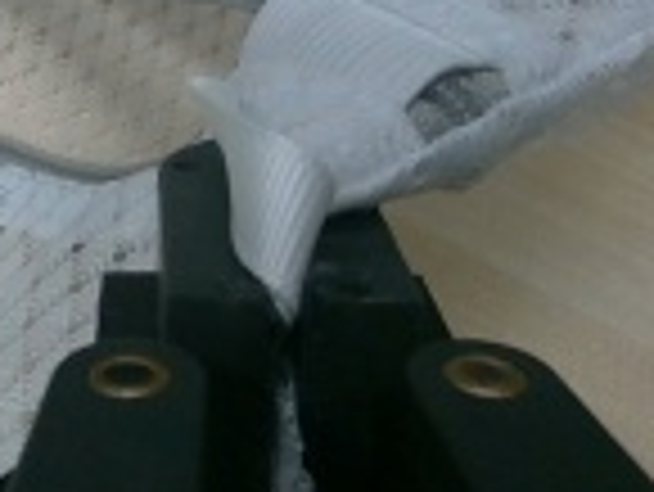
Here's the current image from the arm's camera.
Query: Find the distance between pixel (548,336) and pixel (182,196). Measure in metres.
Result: Best guess: 0.088 metres.
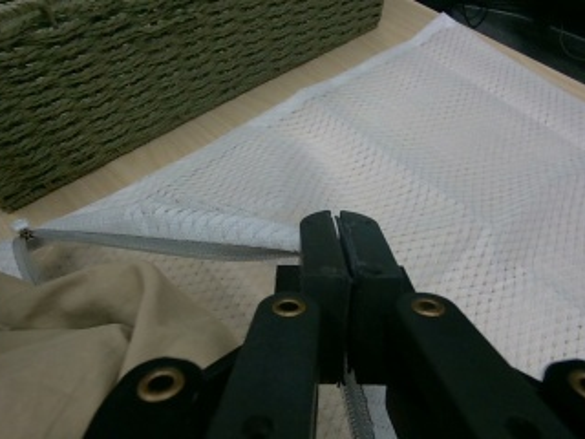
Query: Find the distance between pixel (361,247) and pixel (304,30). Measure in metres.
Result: Best guess: 0.305 metres.
